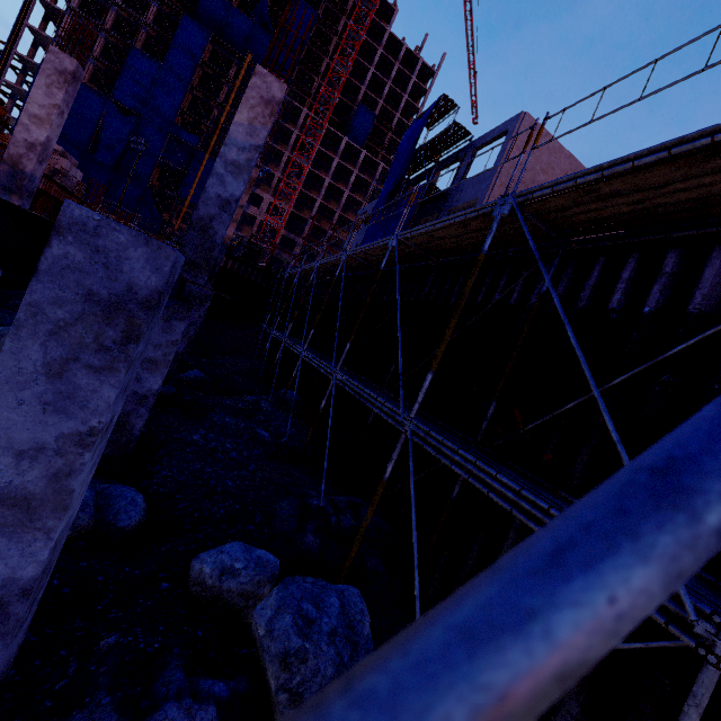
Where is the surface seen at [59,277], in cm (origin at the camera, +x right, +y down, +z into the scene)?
(-175, -48, 210)

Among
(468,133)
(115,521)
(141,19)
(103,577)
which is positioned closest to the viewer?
(103,577)

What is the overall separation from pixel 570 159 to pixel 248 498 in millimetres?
23877

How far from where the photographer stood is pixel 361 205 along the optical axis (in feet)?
230

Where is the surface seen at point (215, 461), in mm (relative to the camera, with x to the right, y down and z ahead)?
(-3253, 2266, 8102)

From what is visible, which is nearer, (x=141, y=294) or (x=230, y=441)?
(x=141, y=294)

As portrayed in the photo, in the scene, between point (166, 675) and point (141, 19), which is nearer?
point (166, 675)

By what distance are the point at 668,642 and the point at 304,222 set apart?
7157cm

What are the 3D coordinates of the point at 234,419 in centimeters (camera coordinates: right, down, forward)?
(-385, 181, 1105)

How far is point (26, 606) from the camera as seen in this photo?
2.35 metres

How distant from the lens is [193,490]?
21.6 ft

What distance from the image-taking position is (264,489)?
7.64m

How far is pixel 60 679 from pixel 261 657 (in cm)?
161

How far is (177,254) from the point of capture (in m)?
2.38

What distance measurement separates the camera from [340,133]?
71.4m

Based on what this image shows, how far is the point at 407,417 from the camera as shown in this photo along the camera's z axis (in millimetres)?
5883

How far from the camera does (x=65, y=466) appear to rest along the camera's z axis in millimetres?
2266

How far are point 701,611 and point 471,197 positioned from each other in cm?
2116

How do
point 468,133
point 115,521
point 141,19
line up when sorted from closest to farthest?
point 115,521
point 468,133
point 141,19

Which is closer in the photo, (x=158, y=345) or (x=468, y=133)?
(x=158, y=345)

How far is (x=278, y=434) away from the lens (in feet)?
36.7

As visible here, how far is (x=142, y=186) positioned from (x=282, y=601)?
217ft

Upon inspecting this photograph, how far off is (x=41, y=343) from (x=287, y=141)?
75352 mm
